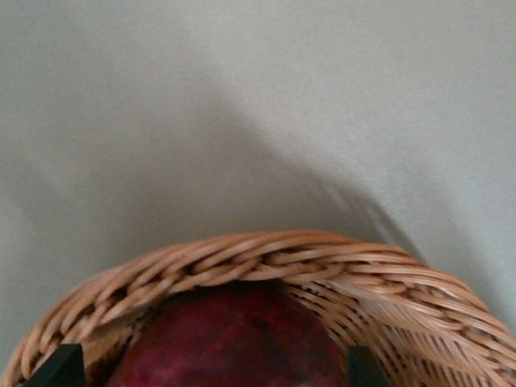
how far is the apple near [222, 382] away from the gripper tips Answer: The gap is 1.2 centimetres.
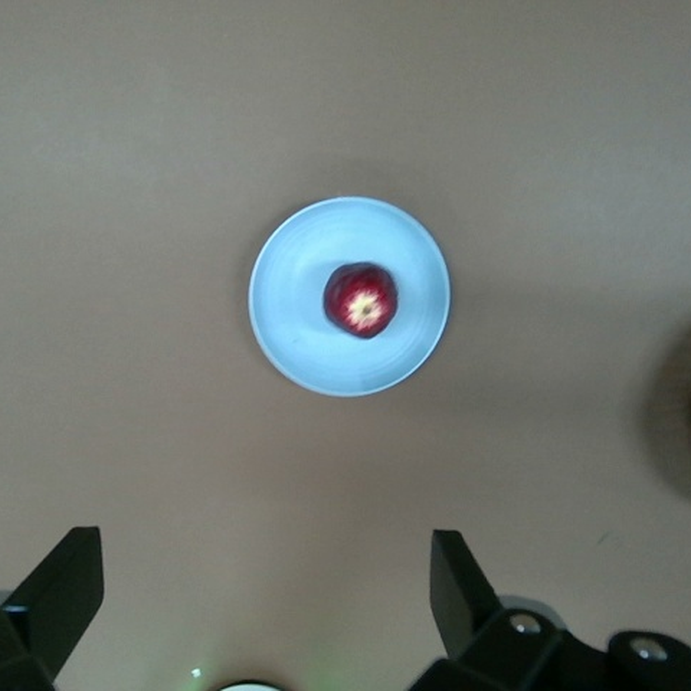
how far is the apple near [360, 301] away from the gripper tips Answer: The gap is 35.6 centimetres.
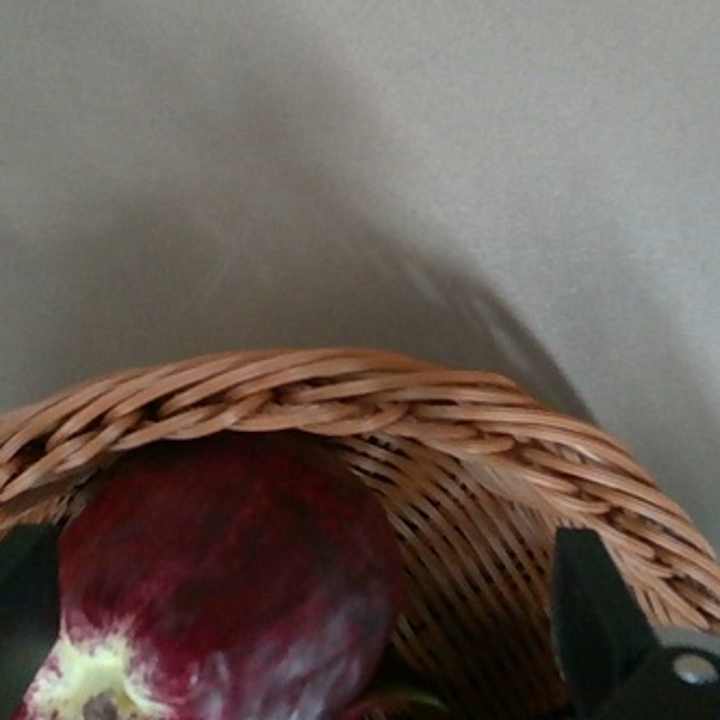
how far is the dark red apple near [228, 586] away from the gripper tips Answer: The gap is 2.0 centimetres.
